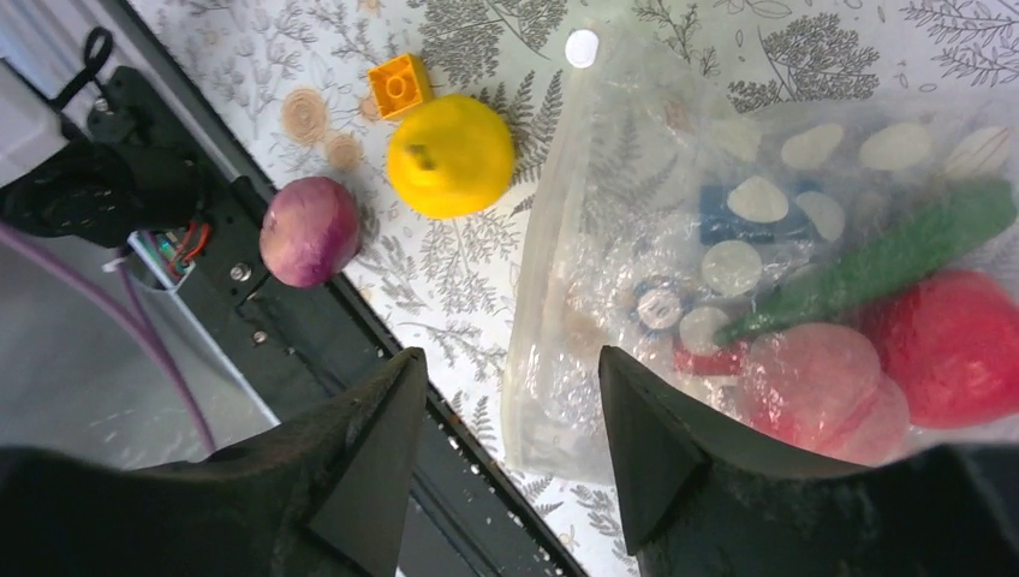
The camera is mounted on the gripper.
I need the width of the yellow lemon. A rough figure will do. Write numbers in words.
Seven centimetres
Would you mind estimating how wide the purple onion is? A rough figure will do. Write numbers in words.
Six centimetres
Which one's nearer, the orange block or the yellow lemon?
The yellow lemon
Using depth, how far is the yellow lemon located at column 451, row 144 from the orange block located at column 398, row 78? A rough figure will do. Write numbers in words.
Eight centimetres
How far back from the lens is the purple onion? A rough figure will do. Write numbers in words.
Thirty-three centimetres
